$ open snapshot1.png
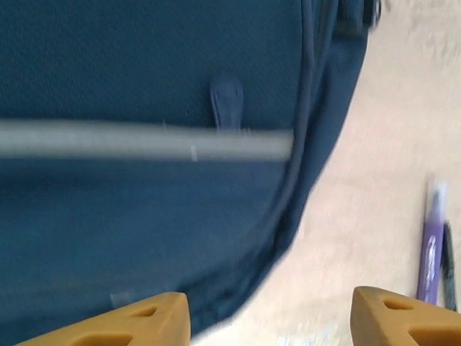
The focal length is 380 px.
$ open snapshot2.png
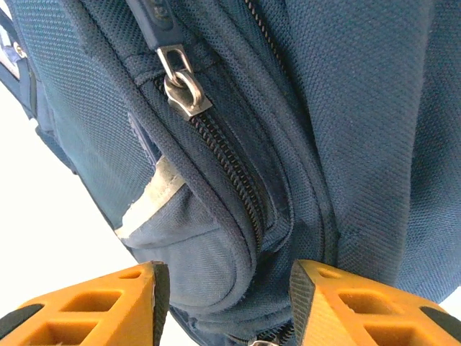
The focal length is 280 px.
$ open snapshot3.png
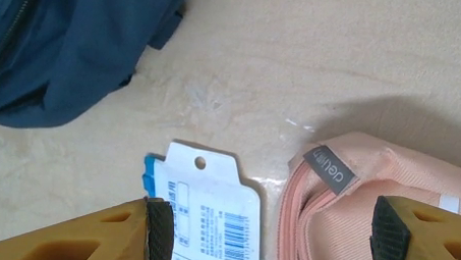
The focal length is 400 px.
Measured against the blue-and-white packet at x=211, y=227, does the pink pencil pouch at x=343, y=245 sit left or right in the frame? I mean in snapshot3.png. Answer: right
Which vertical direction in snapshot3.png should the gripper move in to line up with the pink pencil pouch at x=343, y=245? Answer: down
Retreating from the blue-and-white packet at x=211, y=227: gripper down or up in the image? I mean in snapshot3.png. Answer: up
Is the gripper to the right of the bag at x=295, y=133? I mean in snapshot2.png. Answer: no
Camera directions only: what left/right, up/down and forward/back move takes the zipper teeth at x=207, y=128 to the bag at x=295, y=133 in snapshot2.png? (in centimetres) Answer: right: 2.4 centimeters / down: 0.2 centimeters / back: 0.0 centimeters
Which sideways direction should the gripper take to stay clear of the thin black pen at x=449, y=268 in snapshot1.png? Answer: left
